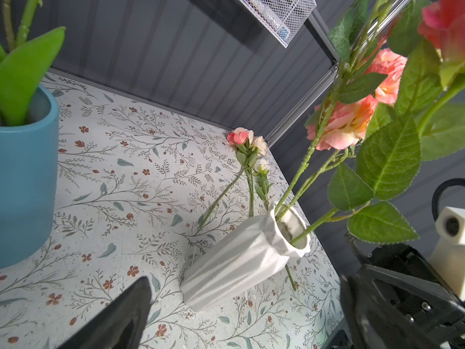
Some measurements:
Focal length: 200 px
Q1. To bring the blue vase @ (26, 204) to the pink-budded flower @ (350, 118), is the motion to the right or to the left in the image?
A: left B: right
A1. B

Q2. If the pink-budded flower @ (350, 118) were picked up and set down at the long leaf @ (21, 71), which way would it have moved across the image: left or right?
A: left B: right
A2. A

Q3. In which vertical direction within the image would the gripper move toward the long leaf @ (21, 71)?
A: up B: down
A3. A

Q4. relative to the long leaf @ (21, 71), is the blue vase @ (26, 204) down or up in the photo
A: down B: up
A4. A

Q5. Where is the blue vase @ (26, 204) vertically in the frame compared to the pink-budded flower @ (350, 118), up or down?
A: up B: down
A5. B

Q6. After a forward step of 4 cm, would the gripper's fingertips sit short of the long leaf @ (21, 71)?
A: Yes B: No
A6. A

